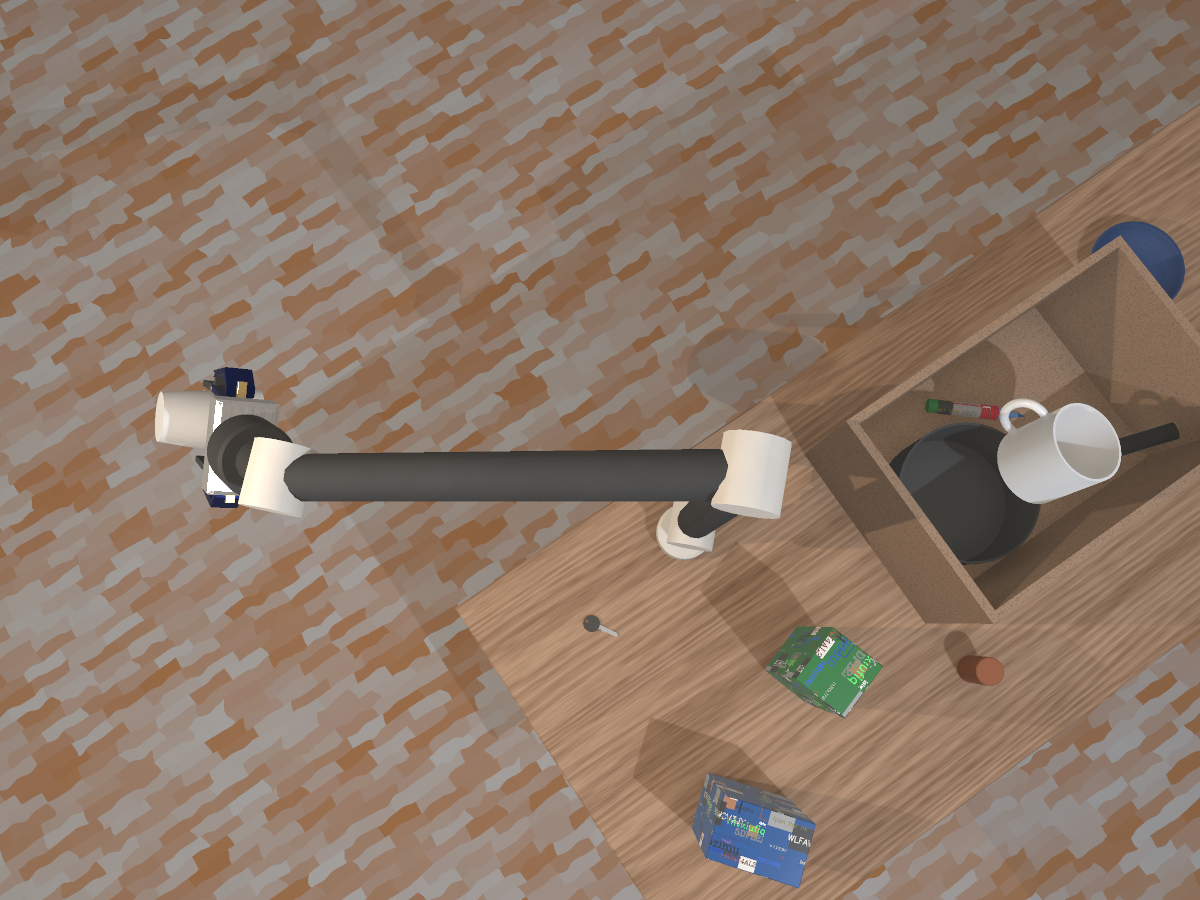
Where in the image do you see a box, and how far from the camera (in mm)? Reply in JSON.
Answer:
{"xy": [752, 830], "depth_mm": 1068}

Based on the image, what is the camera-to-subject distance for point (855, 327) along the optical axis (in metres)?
2.25

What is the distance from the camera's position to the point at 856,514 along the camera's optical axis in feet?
4.10

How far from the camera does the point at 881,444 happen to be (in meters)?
1.30

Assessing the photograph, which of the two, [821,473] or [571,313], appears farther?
[571,313]

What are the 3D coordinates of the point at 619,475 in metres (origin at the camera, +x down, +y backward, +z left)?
(0.019, -0.757, -0.015)

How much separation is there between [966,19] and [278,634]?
6.936 feet

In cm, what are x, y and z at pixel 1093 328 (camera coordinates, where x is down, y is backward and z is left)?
(-15.1, -124.4, -61.3)

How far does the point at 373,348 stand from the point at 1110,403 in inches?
59.19

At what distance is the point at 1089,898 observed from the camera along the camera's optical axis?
2045mm

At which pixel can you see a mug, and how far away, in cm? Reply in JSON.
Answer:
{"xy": [1041, 456], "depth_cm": 110.0}

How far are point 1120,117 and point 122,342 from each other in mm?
2343

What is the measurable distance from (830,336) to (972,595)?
1265 mm

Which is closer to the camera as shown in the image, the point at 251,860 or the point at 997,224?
the point at 251,860

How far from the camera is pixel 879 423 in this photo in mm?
1303

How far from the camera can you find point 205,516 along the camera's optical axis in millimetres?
2169

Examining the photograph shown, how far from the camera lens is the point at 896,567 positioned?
1.23m

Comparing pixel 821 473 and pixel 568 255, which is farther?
pixel 568 255

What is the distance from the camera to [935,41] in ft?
7.76
